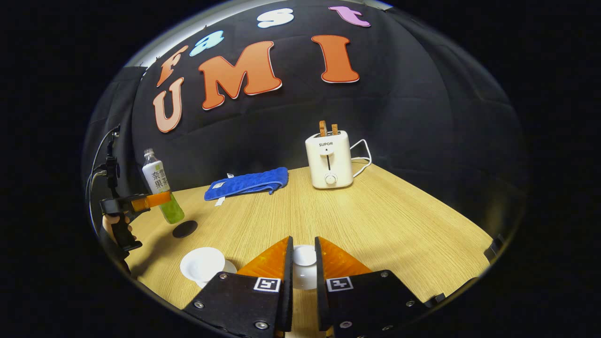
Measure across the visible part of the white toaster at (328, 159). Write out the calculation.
Physical size: about 12.0 cm
Opposite edges: (308, 163), (350, 156)
Size in pixels = sqrt((350 - 308)^2 + (163 - 156)^2) = 43 px
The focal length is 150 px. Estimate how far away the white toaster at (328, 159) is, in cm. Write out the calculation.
Depth = focal length * physical size / size in pixels = 150 * 12.0 / 43 = 41.9 cm
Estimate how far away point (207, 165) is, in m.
0.639
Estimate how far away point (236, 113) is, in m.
0.540
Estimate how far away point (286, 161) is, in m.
0.660
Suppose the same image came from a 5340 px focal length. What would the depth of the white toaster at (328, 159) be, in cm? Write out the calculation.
Depth = focal length * physical size / size in pixels = 5340 * 12.0 / 43 = 1490.2 cm
